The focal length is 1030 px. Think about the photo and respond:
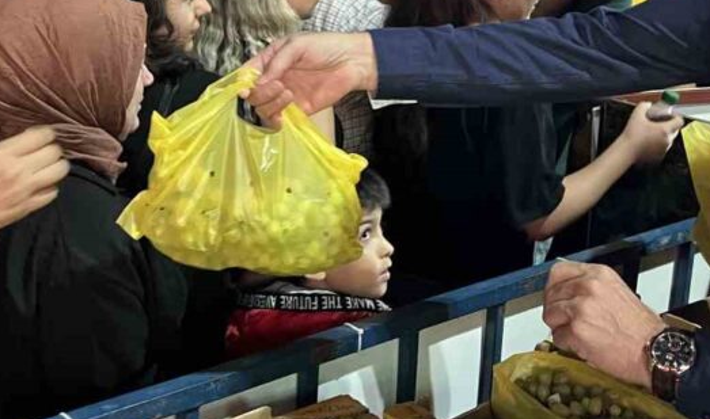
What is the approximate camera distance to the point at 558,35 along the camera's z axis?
204cm

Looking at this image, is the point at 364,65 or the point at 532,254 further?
the point at 532,254

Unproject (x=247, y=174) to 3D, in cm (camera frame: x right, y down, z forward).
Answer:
(-19, -6, 184)

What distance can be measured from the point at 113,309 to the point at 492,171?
122 centimetres

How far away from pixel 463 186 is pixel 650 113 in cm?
67

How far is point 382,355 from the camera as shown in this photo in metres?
2.16

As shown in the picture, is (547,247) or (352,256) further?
(547,247)

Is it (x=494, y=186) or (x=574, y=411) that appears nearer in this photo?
(x=574, y=411)

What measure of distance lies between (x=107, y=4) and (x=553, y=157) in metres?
1.37

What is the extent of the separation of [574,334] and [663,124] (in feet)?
5.45

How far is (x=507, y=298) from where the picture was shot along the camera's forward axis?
2.29 m

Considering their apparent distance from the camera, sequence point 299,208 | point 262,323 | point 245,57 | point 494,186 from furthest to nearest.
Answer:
point 245,57 > point 494,186 > point 262,323 > point 299,208

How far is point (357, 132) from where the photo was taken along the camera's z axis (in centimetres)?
316

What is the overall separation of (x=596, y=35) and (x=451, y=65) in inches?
11.8

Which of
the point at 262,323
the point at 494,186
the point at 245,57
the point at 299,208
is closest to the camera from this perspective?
the point at 299,208

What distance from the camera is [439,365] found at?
227 cm

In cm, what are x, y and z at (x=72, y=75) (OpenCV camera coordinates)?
(-56, -27, 205)

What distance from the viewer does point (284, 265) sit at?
1882mm

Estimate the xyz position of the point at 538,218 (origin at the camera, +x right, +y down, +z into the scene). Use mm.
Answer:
(515, 25, 2903)

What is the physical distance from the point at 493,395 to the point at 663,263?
981 millimetres

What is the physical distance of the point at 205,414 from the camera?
193 centimetres

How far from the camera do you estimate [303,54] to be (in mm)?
1944

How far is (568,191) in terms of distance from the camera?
120 inches
